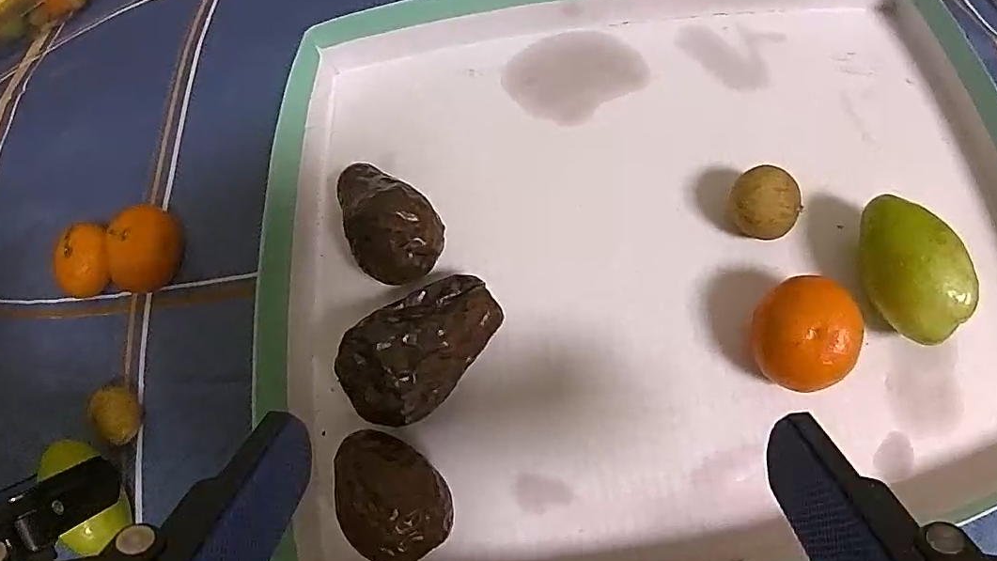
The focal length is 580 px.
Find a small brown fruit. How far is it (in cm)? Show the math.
Location: (766, 201)
Endpoints: (765, 164), (765, 240)
Apparent size = 240 - 164 = 76 px
Physical size ≈ 2.5 cm
Depth = focal length · physical size / apparent size = 580 · 2.5 / 76 = 19.1 cm
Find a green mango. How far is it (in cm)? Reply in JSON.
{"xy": [916, 267], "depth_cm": 14.9}
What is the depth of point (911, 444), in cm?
15.8
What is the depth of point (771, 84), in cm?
21.9
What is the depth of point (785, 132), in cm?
21.0
